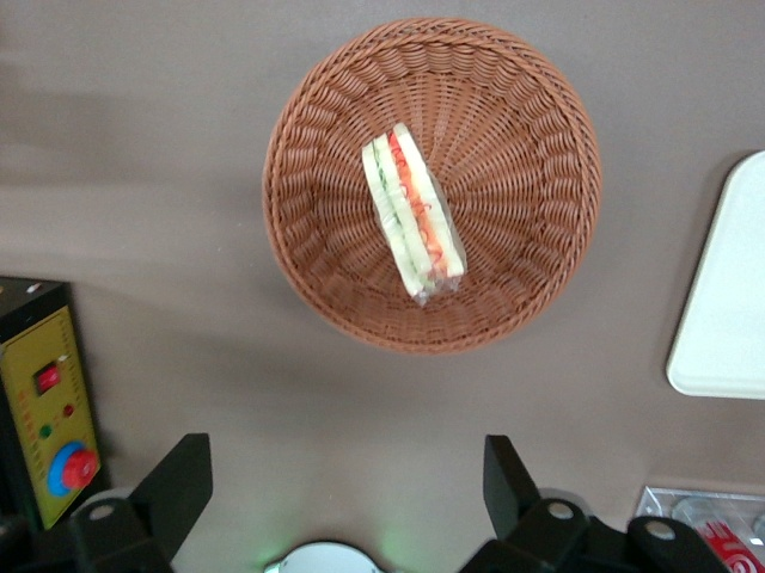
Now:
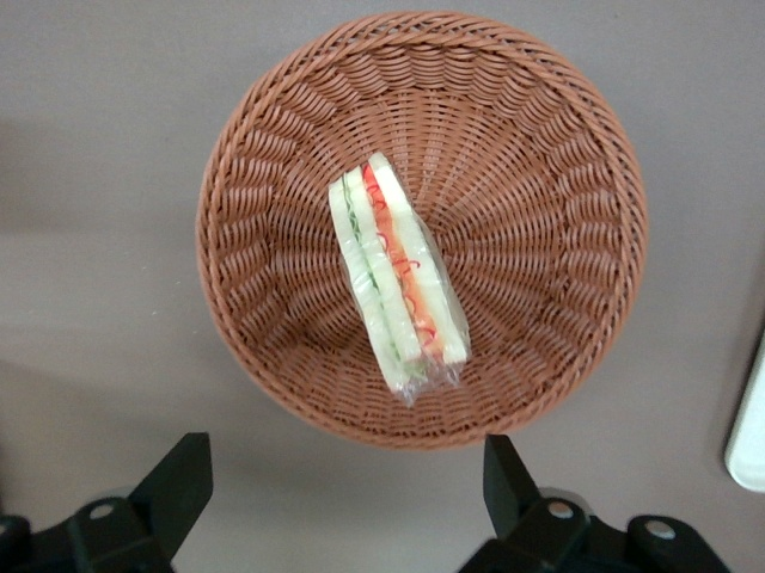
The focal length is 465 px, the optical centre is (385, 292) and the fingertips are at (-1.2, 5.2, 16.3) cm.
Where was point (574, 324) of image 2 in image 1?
[547, 257]
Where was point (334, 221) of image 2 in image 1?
[366, 175]
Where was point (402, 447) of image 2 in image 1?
[413, 351]
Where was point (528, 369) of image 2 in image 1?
[512, 293]
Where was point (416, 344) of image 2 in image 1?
[428, 262]
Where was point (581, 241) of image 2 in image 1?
[554, 193]
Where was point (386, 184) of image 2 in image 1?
[406, 147]
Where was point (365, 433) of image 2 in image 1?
[386, 341]
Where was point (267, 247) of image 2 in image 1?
[311, 196]
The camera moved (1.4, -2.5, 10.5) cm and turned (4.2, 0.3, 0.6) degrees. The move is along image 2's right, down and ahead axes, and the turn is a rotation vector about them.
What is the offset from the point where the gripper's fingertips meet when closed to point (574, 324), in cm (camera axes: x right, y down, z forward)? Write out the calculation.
Match in image 1: (547, 257)
Lens distortion: small
Corrected for the turn = (547, 257) rotated by (-4.2, -0.3, -0.6) degrees = (544, 290)
Shift in y = 290 - 324 = -34 px
Pixels from centre = 290 - 292 = -2 px
Depth = (focal length * move down - pixels from centre * move ahead) / shift = (465 * (-2.5) - (-2) * 10.5) / (-34) = (-1162.5 - (-21)) / (-34) = -1141.5 / (-34) = 33.6 cm
Right of the camera = (x - centre x) * depth / focal length = (574 - 385) * 33.6 / 465 = 13.7 cm
Down from the camera = (y - centre y) * depth / focal length = (324 - 292) * 33.6 / 465 = 2.3 cm
From the fingertips = (right, down, depth) - fingertips = (13.7, 2.3, 33.6) - (-1.2, 5.2, 16.3) = (14.9, -2.9, 17.3) cm
Would the fingertips close on that exact spot? no
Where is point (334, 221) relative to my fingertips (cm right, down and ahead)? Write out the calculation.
Match in image 1: (366, 175)
Lens distortion: small
Corrected for the turn = (366, 175) rotated by (-4.2, -0.3, -0.6) degrees = (363, 211)
Shift in x = 363 - 334 = 29 px
Pixels from centre = 363 - 385 = -22 px
Depth = (focal length * move right - pixels from centre * move ahead) / shift = (465 * 1.4 - (-22) * 10.5) / 29 = (651 - (-231)) / 29 = 882 / 29 = 30.4 cm
Right of the camera = (x - centre x) * depth / focal length = (334 - 385) * 30.4 / 465 = -3.3 cm
Down from the camera = (y - centre y) * depth / focal length = (221 - 292) * 30.4 / 465 = -4.6 cm
From the fingertips = (right, down, depth) - fingertips = (-3.3, -4.6, 30.4) - (-1.2, 5.2, 16.3) = (-2.1, -9.8, 14.1) cm
Would the fingertips close on that exact spot? no
